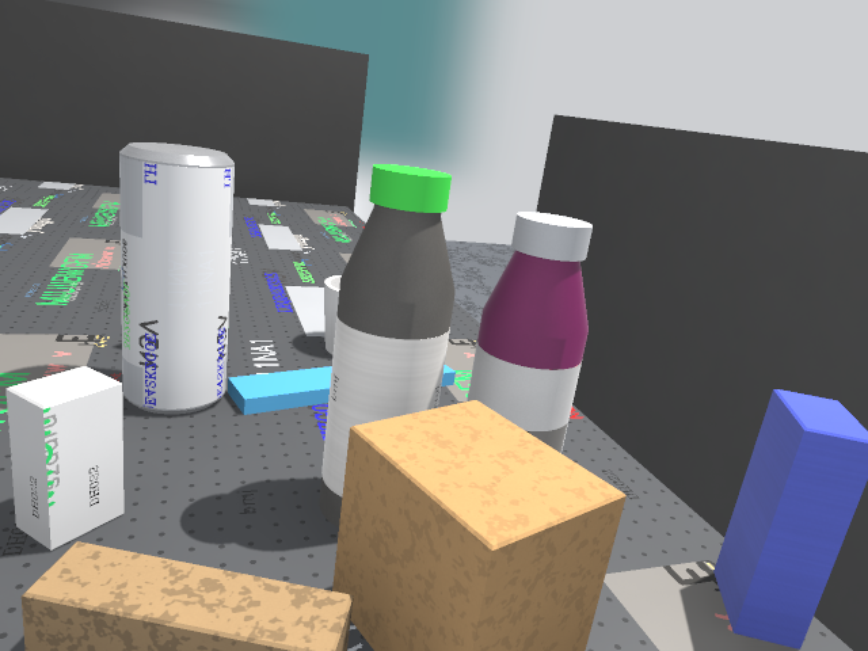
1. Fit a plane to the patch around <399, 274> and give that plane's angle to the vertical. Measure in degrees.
Approximately 19 deg.
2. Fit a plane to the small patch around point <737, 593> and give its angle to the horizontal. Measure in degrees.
Approximately 90 deg.
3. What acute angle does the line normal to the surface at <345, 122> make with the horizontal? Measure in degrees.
Approximately 0 deg.
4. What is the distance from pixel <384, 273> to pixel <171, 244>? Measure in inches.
Approximately 5.1 inches.
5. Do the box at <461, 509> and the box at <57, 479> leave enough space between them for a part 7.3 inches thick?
Nope.
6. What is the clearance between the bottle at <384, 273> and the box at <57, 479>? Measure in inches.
Approximately 3.1 inches.
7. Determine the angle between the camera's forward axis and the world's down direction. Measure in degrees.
Approximately 72 deg.
